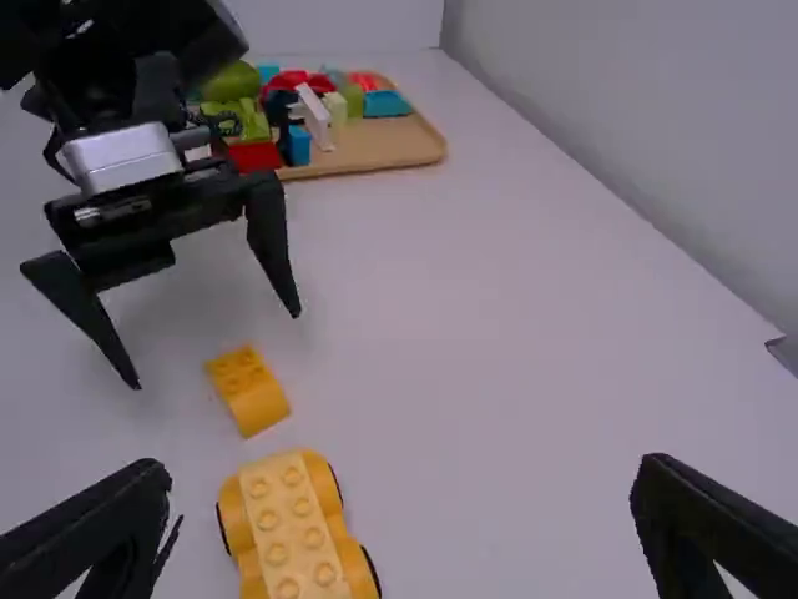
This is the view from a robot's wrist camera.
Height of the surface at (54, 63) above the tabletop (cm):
16.2
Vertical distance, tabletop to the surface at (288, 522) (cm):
3.9
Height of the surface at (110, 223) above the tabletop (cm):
10.2
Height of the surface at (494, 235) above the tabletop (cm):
0.0
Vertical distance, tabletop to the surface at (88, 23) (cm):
18.1
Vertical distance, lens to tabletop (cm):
26.6
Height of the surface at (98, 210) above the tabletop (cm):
11.3
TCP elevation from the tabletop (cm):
17.6
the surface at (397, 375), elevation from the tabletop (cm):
0.0
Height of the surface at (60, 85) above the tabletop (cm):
15.2
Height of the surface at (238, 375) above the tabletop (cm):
1.9
